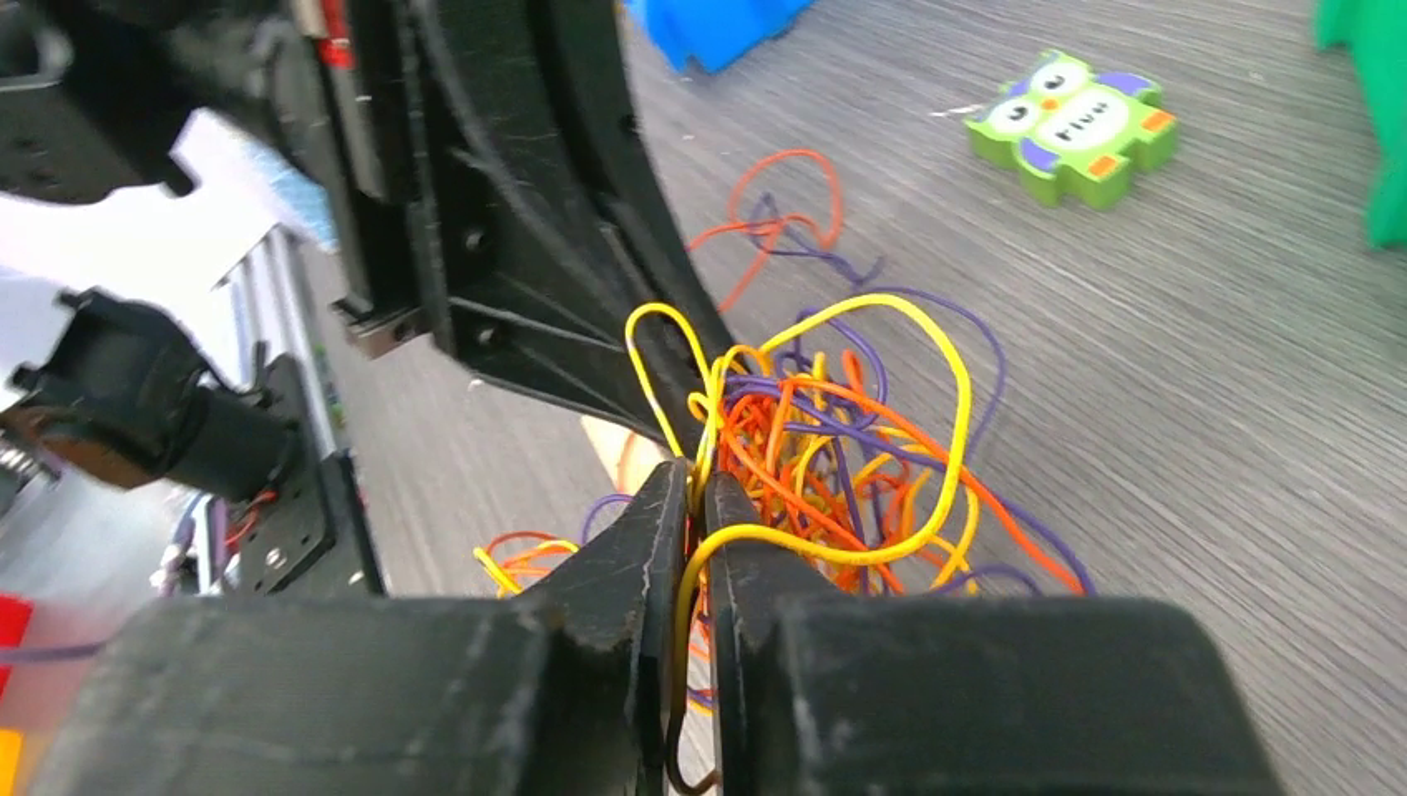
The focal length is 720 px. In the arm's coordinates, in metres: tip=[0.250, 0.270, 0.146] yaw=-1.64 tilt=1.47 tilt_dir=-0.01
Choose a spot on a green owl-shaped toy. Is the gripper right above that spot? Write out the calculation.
Green owl-shaped toy: at (1077, 128)
Where the gripper would land: (875, 633)
Offset right in the picture ≈ 0.111 m
Offset up in the picture ≈ 0.174 m
Picture right, in the arm's axes = (cos(yaw), sin(yaw)) = (cos(-1.64), sin(-1.64)) = (-0.069, -0.998)
Picture up, in the arm's axes = (-sin(yaw), cos(yaw)) = (0.998, -0.069)
Move = offset right * picture right + offset up * picture up = 0.111 * (-0.069, -0.998) + 0.174 * (0.998, -0.069) = (0.166, -0.123) m
Target = tip + move = (0.250, 0.270) + (0.166, -0.123) = (0.416, 0.147) m
Length of the move = sqrt(0.166^2 + (-0.123)^2) = 0.207 m
Lined up (within 0.02 m)? 0.207 >= 0.02, so no
